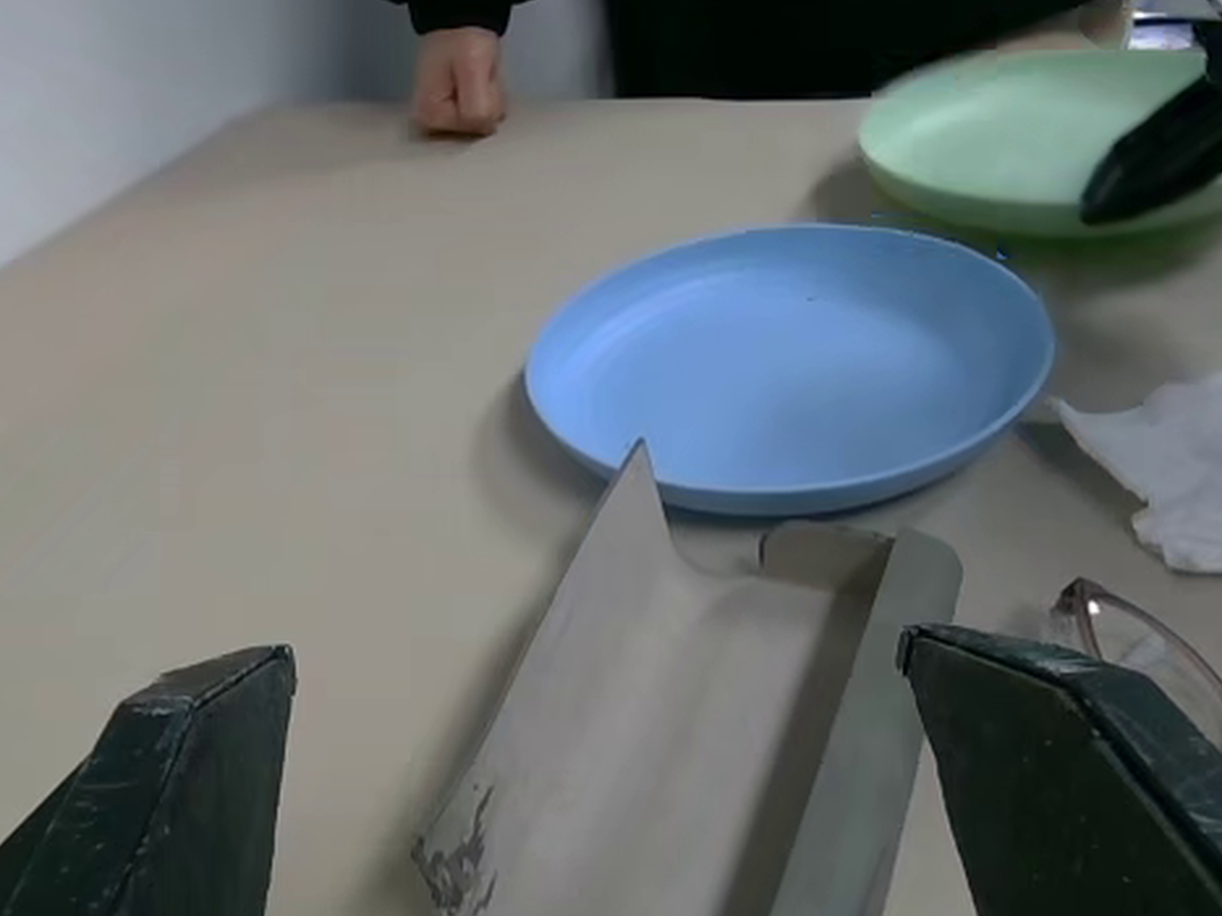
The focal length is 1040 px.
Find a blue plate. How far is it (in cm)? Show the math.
Position in the image: (788, 365)
Edges: (527, 390), (1054, 352)
Span in the image = sqrt((1054 - 527)^2 + (390 - 352)^2) = 528 px
True span ≈ 18.2 cm
Depth = focal length * true span / span in the image = 1040 * 18.2 / 528 = 35.8 cm
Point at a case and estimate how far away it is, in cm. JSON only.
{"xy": [694, 830], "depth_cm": 25.2}
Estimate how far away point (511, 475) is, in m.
0.387
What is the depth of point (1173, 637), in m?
0.268
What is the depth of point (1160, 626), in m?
0.268
